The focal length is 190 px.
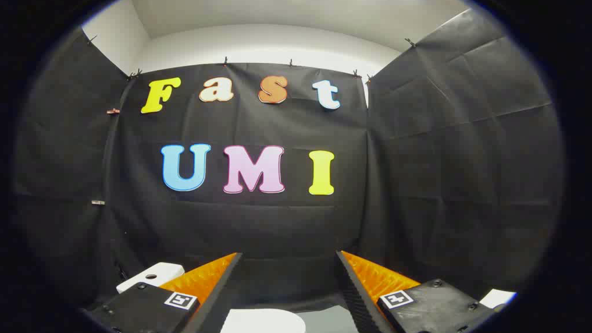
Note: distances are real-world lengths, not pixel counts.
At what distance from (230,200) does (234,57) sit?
1.28 meters

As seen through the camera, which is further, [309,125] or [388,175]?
[309,125]

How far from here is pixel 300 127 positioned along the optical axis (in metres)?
1.19

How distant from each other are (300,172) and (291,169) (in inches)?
2.24

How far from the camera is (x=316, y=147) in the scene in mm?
1171

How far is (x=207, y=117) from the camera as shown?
1092mm

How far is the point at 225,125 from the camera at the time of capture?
110.3 centimetres

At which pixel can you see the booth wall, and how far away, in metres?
(275, 226), 1.017 metres

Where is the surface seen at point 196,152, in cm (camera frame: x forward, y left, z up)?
(102.6, 59.3, 10.0)

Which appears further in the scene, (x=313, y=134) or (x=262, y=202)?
(x=313, y=134)

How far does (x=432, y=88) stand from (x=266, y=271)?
1495 mm

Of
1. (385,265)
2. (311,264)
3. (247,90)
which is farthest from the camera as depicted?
(247,90)

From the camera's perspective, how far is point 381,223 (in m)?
0.98

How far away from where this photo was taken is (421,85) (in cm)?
79.3

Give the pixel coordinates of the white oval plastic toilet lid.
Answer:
(261,329)

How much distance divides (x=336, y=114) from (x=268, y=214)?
2.863 ft

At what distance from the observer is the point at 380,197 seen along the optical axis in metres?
1.05

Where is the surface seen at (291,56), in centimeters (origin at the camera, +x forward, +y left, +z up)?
(135.8, 3.1, 106.4)

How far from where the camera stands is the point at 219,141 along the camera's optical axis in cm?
107.2
